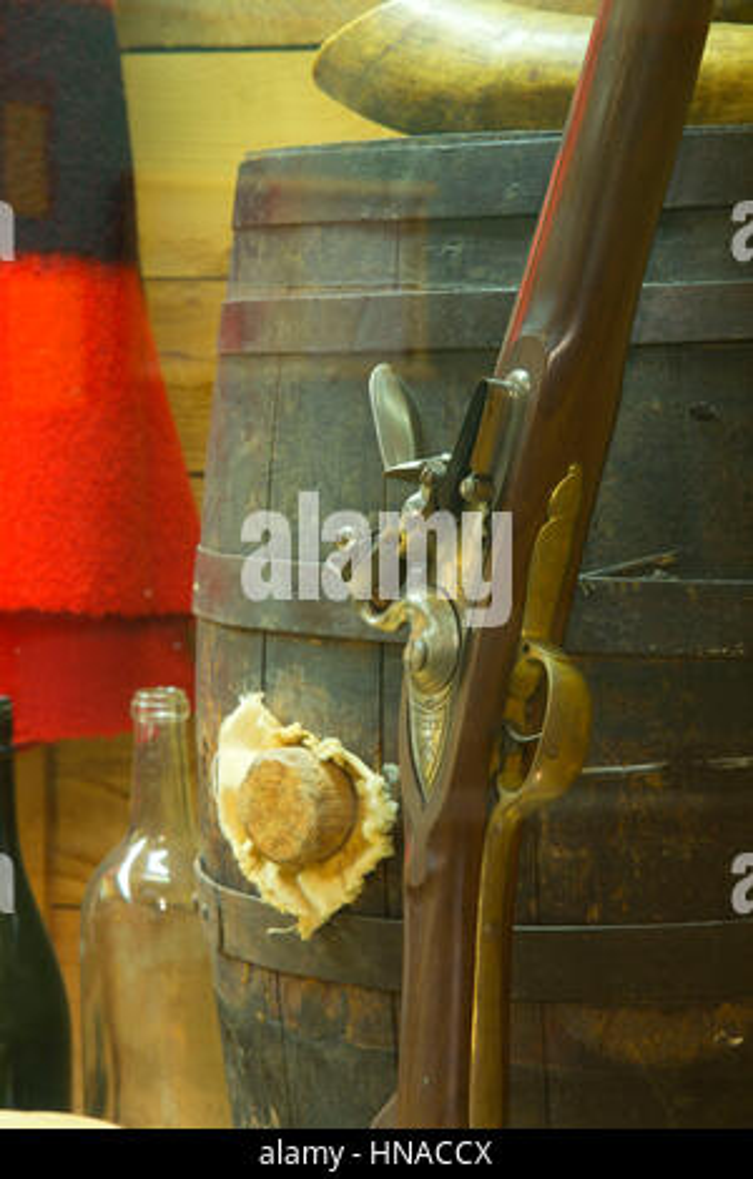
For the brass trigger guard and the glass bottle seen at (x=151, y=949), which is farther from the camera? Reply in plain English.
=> Of the brass trigger guard and the glass bottle seen at (x=151, y=949), the more distant from the viewpoint is the glass bottle.
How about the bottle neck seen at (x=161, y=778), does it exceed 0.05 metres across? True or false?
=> false
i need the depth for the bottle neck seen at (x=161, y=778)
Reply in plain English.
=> The estimated depth of the bottle neck seen at (x=161, y=778) from the camera is 1.30 metres.
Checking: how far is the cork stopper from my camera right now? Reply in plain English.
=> The picture puts the cork stopper at a depth of 1.14 metres.
